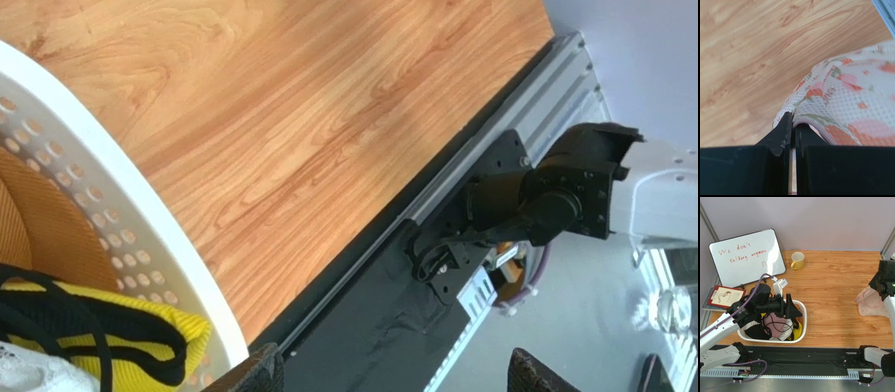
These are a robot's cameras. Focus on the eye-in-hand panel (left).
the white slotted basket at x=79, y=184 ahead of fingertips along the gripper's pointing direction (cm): 11.6
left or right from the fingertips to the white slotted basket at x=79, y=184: left
